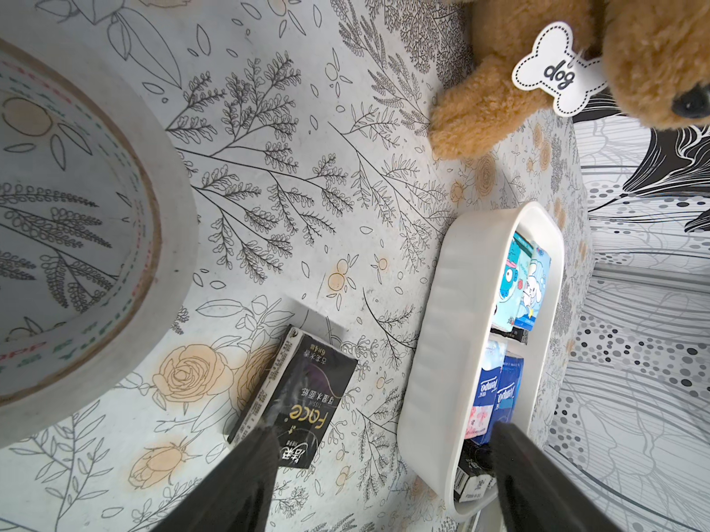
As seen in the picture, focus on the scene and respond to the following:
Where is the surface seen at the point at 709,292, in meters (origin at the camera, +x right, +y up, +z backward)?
(0.845, -0.060, -0.646)

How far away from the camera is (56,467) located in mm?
122

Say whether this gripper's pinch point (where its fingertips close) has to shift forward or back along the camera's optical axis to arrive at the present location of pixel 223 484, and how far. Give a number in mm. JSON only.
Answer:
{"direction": "back", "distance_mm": 24}

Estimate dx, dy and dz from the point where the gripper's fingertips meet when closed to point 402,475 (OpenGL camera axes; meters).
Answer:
(0.037, -0.133, -0.182)

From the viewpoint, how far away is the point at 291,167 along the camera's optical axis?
16.5 cm

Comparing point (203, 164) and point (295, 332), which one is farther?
point (295, 332)

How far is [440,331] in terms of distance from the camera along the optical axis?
237mm

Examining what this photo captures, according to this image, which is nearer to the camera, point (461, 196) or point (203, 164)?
point (203, 164)

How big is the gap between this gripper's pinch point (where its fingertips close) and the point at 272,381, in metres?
0.080

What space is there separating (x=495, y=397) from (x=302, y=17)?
0.898 ft

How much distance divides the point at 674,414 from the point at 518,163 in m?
0.727

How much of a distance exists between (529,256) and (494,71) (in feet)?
0.446

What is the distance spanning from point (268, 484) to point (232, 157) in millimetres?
125

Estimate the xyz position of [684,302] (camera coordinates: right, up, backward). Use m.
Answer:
(0.804, -0.083, -0.666)

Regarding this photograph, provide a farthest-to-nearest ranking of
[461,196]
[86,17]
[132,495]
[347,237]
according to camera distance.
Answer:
[461,196], [347,237], [132,495], [86,17]

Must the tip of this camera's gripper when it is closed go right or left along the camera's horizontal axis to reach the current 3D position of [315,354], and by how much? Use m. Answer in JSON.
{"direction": "left", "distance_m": 0.028}

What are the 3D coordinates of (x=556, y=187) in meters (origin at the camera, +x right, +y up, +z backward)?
(0.322, 0.117, -0.454)

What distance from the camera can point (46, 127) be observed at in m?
0.109

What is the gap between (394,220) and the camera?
0.726 feet

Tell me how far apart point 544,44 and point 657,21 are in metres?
0.052

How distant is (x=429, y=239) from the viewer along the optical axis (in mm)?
254

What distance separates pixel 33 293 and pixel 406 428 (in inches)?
9.12

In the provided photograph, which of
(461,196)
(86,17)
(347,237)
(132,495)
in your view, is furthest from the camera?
(461,196)

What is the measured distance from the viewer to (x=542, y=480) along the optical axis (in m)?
0.061

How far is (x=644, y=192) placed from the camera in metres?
0.527

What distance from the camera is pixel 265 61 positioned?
5.85 inches
